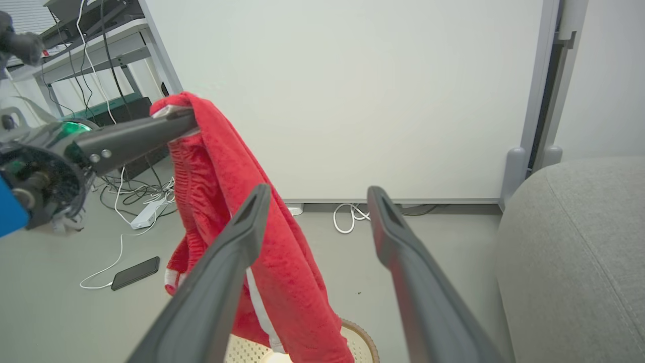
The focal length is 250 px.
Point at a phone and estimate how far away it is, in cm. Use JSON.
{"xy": [139, 271], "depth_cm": 85.4}
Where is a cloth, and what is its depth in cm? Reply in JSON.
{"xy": [287, 319], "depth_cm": 15.2}
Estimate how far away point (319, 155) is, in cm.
78.0
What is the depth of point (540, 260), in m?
0.304
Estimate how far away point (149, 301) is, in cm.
74.0
